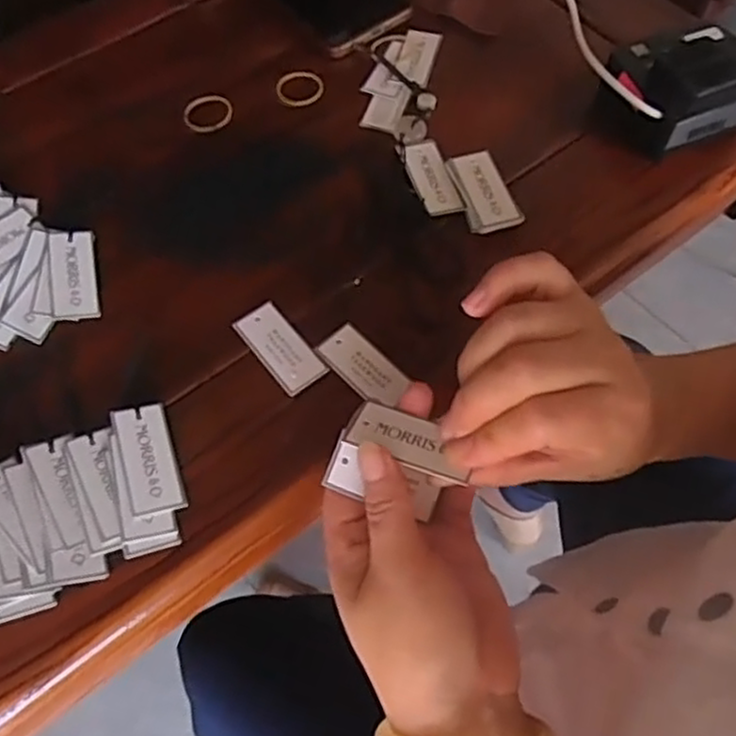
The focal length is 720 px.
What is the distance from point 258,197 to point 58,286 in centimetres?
13.4

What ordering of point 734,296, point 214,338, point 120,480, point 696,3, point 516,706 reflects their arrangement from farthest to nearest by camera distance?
point 734,296, point 696,3, point 214,338, point 120,480, point 516,706

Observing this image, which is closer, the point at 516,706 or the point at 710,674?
the point at 710,674

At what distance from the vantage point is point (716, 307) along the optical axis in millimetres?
1284

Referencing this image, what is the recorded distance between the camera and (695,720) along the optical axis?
222 millimetres

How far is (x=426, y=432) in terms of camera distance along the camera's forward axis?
1.012ft

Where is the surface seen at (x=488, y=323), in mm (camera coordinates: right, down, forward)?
(48, -18, 286)

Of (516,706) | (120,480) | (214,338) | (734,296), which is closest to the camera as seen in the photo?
(516,706)

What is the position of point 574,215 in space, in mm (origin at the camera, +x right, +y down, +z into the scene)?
(127, -94, 439)

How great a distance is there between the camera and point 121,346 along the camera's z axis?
0.402 meters

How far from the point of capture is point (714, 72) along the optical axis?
0.436m

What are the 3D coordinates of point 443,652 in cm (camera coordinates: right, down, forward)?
(2.8, 10.5, 26.5)

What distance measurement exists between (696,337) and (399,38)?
0.972 metres

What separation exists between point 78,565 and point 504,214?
0.988 ft

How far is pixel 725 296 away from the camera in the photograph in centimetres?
128.3

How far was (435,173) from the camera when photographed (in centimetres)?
45.1

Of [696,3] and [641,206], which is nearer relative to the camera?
[641,206]

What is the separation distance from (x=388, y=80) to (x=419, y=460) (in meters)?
0.309

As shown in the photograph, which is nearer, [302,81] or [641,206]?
[641,206]

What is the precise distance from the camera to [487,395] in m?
0.279

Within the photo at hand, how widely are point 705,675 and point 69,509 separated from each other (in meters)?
0.283

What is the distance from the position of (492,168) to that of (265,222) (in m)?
0.146

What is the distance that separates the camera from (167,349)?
402mm
